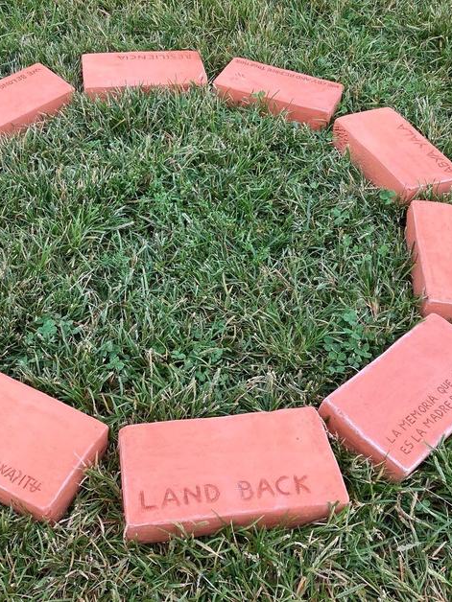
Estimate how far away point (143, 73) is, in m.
1.091
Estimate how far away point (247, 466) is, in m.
0.653
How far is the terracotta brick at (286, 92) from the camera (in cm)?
106.4
